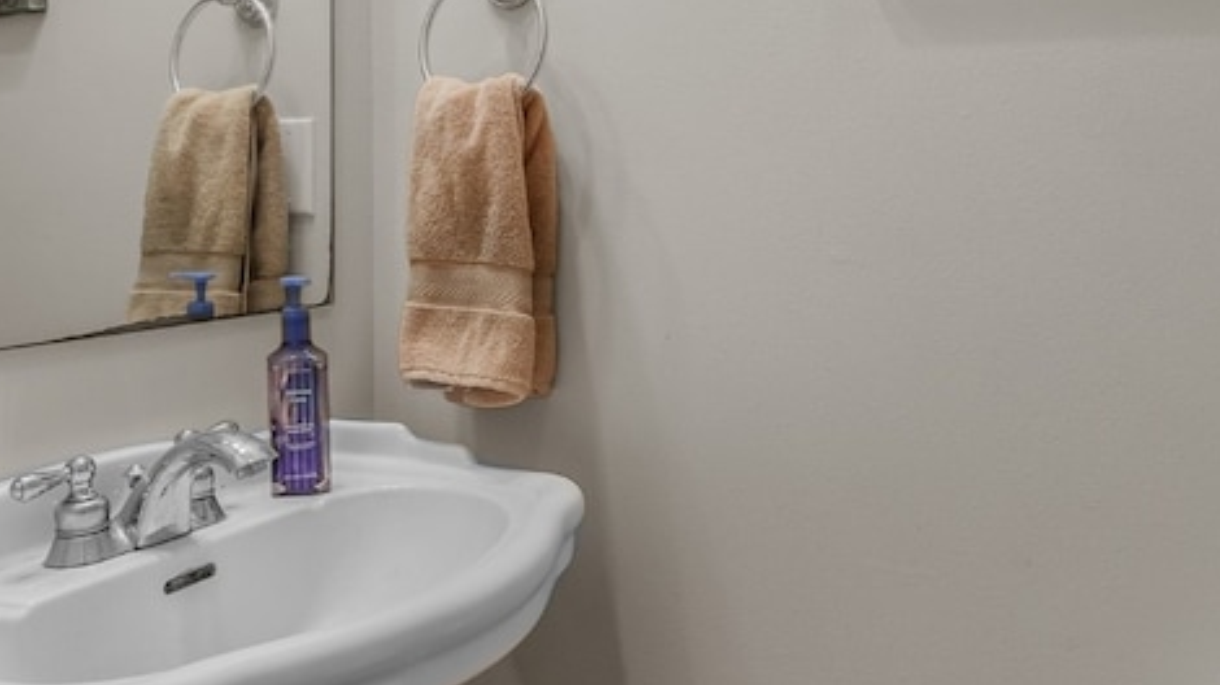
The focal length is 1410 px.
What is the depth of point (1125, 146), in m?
1.043
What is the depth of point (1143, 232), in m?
1.039
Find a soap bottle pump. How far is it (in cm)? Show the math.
Location: (299, 400)
Edge pixels: (292, 278), (302, 491)
Apparent size = √((302 - 292)² + (491 - 278)²) = 213 px
Physical size ≈ 17.7 cm
Depth = focal length · physical size / apparent size = 1410 · 17.7 / 213 = 117.2 cm
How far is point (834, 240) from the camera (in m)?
1.134
